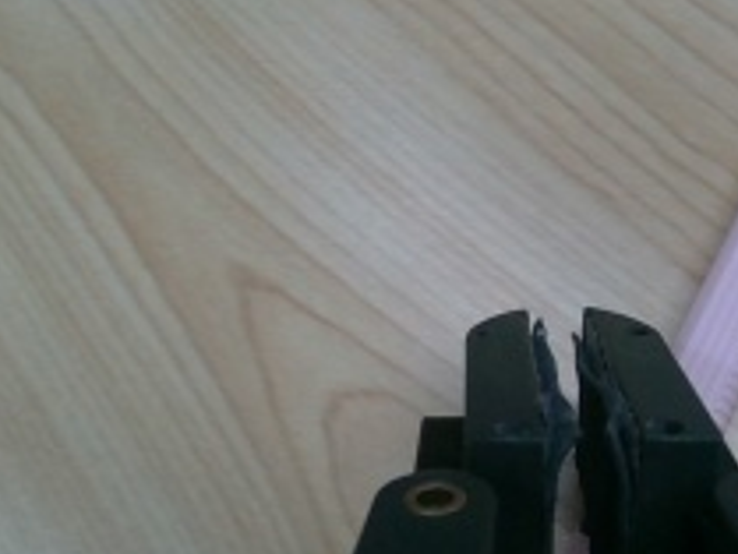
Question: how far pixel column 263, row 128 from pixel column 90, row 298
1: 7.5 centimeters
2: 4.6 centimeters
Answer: 2

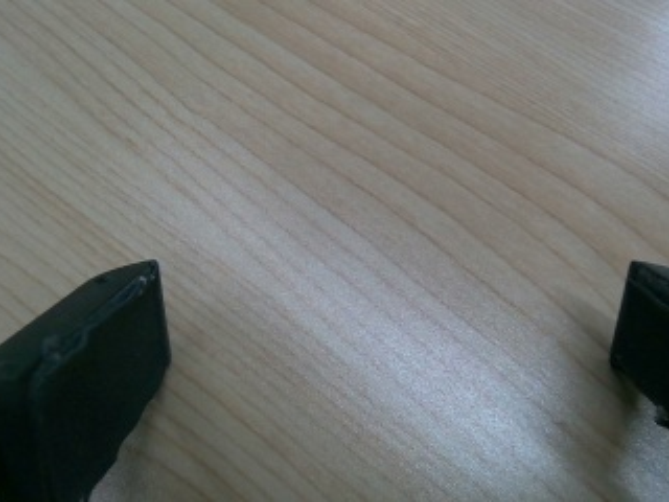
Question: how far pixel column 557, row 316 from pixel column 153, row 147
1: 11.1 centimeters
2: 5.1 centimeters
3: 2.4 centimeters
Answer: 1

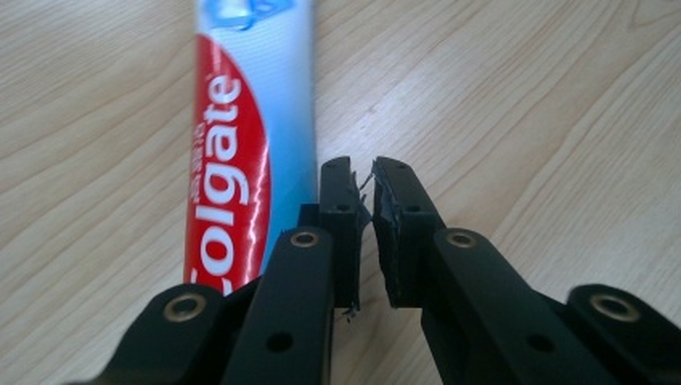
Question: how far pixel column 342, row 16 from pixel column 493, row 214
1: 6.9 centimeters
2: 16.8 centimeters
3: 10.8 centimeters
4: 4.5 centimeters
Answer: 3

